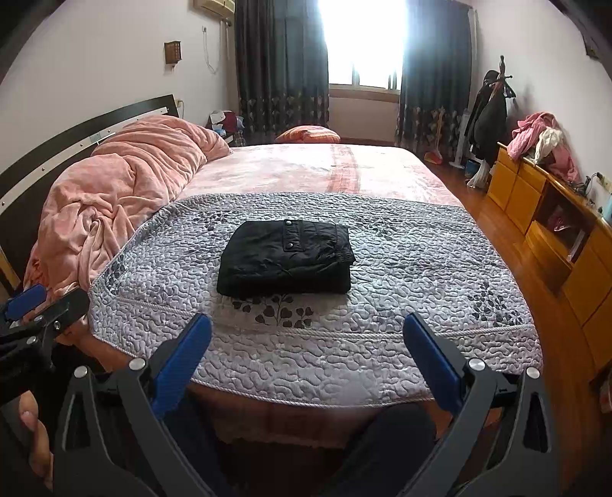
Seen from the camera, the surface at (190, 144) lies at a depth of 1.17 metres.
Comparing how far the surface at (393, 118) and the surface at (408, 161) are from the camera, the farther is the surface at (393, 118).
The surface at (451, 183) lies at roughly 2.42 metres from the camera.
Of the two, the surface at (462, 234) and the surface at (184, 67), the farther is the surface at (184, 67).
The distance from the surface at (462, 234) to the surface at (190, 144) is 1.47 metres.
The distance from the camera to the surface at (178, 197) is 1.03 metres.
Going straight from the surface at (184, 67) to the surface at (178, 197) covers 1.85 metres.
